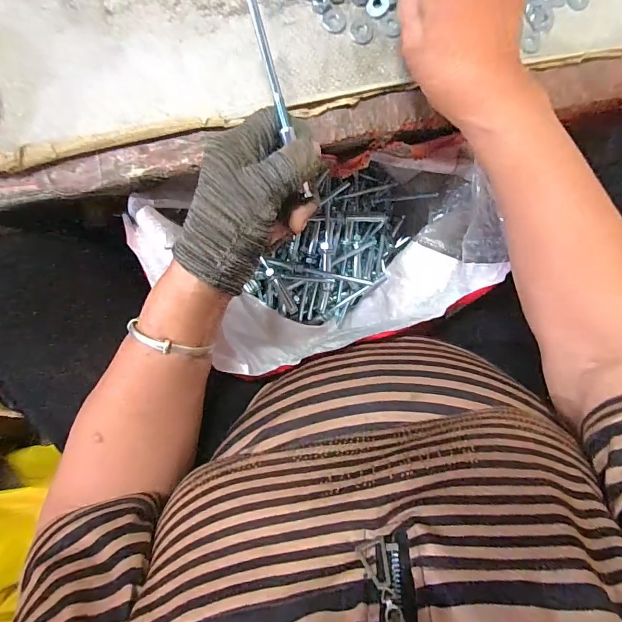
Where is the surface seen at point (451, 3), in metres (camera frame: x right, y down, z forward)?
(0.087, -0.190, 0.248)

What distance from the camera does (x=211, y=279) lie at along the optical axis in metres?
0.263

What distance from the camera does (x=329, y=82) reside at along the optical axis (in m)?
0.323

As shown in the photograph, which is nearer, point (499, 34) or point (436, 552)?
point (436, 552)

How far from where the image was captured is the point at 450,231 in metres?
0.454

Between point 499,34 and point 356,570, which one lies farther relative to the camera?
point 499,34

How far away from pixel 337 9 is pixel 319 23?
0.058 feet

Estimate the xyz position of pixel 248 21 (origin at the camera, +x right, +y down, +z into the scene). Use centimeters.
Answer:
(-4.9, -22.6, 31.4)

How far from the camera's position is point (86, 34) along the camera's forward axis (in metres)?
0.297

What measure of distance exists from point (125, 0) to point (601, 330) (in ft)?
1.376

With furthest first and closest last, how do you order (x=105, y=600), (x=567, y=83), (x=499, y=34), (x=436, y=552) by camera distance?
(x=567, y=83), (x=499, y=34), (x=105, y=600), (x=436, y=552)

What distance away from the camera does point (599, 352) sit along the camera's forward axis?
28.0cm

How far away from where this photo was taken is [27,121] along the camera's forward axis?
0.295 m

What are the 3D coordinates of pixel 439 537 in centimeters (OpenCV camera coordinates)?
(6.2, 10.9, 19.4)

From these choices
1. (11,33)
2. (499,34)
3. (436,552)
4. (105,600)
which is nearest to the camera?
(436,552)

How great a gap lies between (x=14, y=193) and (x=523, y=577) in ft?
1.311

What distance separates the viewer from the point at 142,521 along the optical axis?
263 mm

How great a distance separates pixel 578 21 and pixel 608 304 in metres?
0.250

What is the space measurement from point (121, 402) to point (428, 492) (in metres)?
0.211

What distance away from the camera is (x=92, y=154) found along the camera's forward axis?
31.0cm

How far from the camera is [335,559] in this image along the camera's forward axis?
20.5cm

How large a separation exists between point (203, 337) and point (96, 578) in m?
0.155

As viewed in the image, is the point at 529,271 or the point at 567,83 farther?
the point at 567,83
